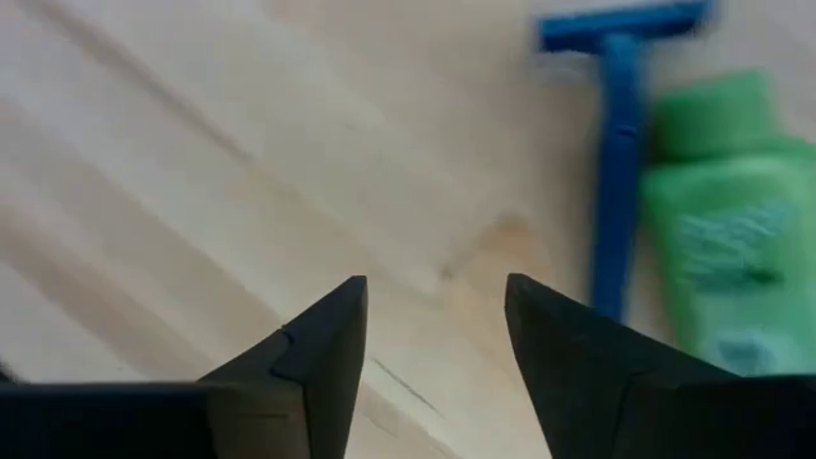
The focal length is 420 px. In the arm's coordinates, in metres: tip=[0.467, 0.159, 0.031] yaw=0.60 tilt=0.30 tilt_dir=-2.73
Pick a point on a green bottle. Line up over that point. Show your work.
Green bottle: at (729, 184)
Where the gripper would land: (465, 256)
Error right in the image ≈ 0.062 m
Error up in the image ≈ 0.033 m
Image right, in the arm's axes = (cos(yaw), sin(yaw)) = (cos(0.60), sin(0.60)) = (0.825, 0.565)
Image up, in the arm's axes = (-sin(yaw), cos(yaw)) = (-0.565, 0.825)
Move = error right * image right + error up * image up = 0.062 * (0.825, 0.565) + 0.033 * (-0.565, 0.825) = (0.033, 0.062) m
Goal = tip + move = (0.467, 0.159) + (0.033, 0.062) = (0.500, 0.221) m
Length of the move = sqrt(0.033^2 + 0.062^2) = 0.070 m
Lined up before moving (within 0.02 m)? 0.070 >= 0.02, so no
